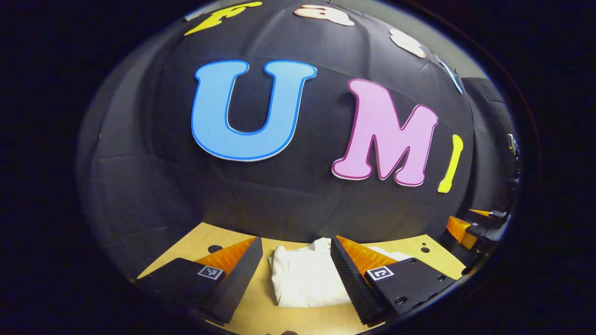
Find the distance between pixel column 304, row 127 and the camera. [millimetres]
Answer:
340
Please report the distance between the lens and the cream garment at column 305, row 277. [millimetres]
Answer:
316
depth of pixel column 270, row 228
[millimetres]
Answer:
474
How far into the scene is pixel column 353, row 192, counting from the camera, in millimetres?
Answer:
404
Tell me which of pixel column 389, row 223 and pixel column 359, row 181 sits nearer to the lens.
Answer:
pixel column 359, row 181
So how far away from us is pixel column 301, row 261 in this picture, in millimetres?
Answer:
377
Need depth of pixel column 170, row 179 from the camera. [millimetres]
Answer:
404
